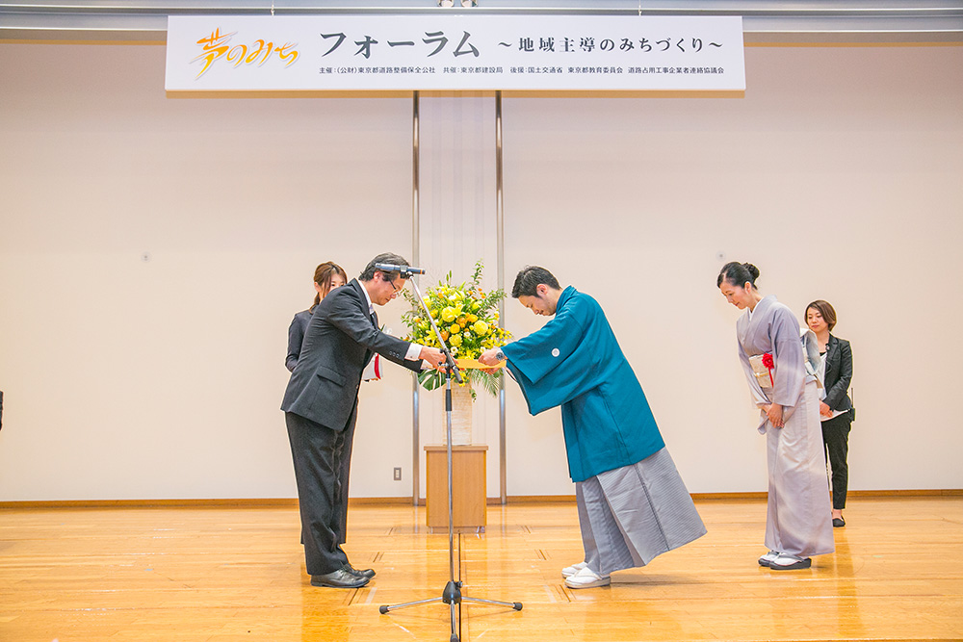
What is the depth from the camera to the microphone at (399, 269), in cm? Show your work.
Edges: (374, 268), (424, 273)
Real size across the line of sight ≈ 19.1 cm
Size in pixels = √((424 - 374)² + (273 - 268)²) = 50 px
Focal length ≈ 700 px
Distance from the camera = focal length × real size / size in pixels = 700 × 19.1 / 50 = 267.4 cm
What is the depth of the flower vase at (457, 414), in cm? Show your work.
Edges: (457, 383), (456, 445)
Real size across the line of sight ≈ 38.1 cm
Size in pixels = √((457 - 456)² + (445 - 383)²) = 62 px
Distance from the camera = focal length × real size / size in pixels = 700 × 38.1 / 62 = 430.2 cm
